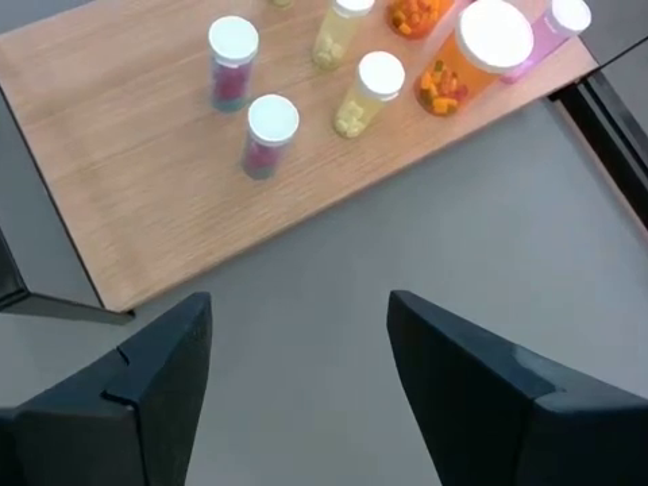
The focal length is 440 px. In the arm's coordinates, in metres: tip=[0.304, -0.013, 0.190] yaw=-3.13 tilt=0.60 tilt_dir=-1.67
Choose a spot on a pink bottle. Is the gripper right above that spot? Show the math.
Pink bottle: pixel (563, 20)
Spot straight below the gripper: (259, 337)
Error right in the picture ≈ 0.180 m
Error up in the picture ≈ 0.187 m
Picture right, in the arm's axes = (cos(yaw), sin(yaw)) = (cos(-3.13), sin(-3.13)) = (-1.000, -0.012)
Picture up, in the arm's axes = (-sin(yaw), cos(yaw)) = (0.012, -1.000)
Move = error right · picture right + error up · picture up = 0.180 · (-1.000, -0.012) + 0.187 · (0.012, -1.000) = (-0.178, -0.189) m
Goal = tip + move = (0.304, -0.013) + (-0.178, -0.189) = (0.126, -0.202) m
Distance to move = √((-0.178)² + (-0.189)²) = 0.260 m
Lined up (within 0.02 m)? 0.260 ≥ 0.02, so no
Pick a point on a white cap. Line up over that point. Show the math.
White cap: pixel (494, 31)
Spot straight below the gripper: (259, 337)
Error right in the picture ≈ 0.130 m
Error up in the picture ≈ 0.172 m
Picture right, in the arm's axes = (cos(yaw), sin(yaw)) = (cos(-3.13), sin(-3.13)) = (-1.000, -0.012)
Picture up, in the arm's axes = (-sin(yaw), cos(yaw)) = (0.012, -1.000)
Move = error right · picture right + error up · picture up = 0.130 · (-1.000, -0.012) + 0.172 · (0.012, -1.000) = (-0.128, -0.174) m
Goal = tip + move = (0.304, -0.013) + (-0.128, -0.174) = (0.176, -0.187) m
Distance to move = √((-0.128)² + (-0.174)²) = 0.216 m
Lined up before the move (within 0.02 m)? 0.216 ≥ 0.02, so no
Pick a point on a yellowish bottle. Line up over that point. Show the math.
Yellowish bottle: pixel (335, 46)
Spot straight below the gripper: (259, 337)
Error right in the picture ≈ 0.044 m
Error up in the picture ≈ 0.181 m
Picture right, in the arm's axes = (cos(yaw), sin(yaw)) = (cos(-3.13), sin(-3.13)) = (-1.000, -0.012)
Picture up, in the arm's axes = (-sin(yaw), cos(yaw)) = (0.012, -1.000)
Move = error right · picture right + error up · picture up = 0.044 · (-1.000, -0.012) + 0.181 · (0.012, -1.000) = (-0.042, -0.182) m
Goal = tip + move = (0.304, -0.013) + (-0.042, -0.182) = (0.262, -0.195) m
Distance to move = √((-0.042)² + (-0.182)²) = 0.187 m
Lined up before the move (within 0.02 m)? 0.187 ≥ 0.02, so no
